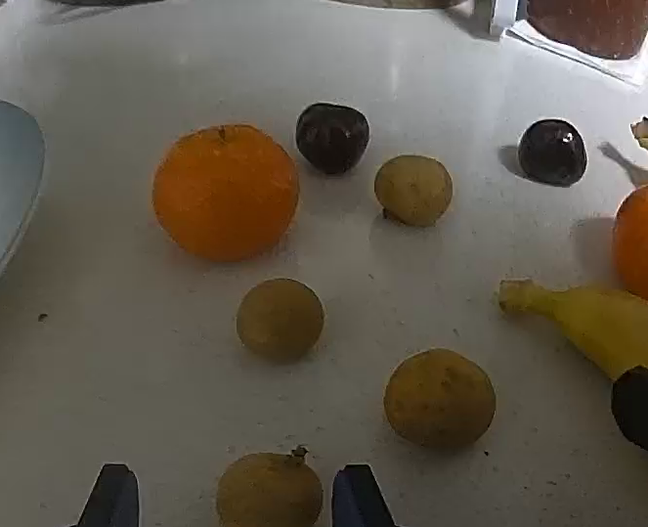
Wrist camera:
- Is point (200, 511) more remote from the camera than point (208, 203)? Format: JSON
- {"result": false}
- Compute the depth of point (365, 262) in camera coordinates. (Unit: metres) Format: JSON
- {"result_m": 0.203}
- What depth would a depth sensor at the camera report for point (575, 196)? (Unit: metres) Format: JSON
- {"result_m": 0.241}
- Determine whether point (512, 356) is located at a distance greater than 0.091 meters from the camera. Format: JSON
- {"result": true}
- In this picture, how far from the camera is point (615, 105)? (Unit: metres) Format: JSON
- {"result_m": 0.312}
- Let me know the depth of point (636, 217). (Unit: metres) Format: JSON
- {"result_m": 0.187}
